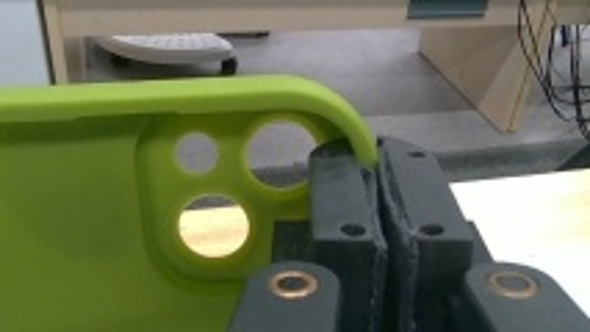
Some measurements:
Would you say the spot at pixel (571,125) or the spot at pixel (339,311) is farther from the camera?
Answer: the spot at pixel (571,125)
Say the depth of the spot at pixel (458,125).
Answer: 5.8 feet
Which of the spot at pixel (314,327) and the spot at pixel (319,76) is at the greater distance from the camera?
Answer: the spot at pixel (319,76)
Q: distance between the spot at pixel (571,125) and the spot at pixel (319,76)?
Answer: 2.6 feet
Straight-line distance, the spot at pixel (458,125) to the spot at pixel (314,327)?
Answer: 5.8 feet
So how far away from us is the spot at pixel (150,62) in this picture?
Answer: 5.9 feet
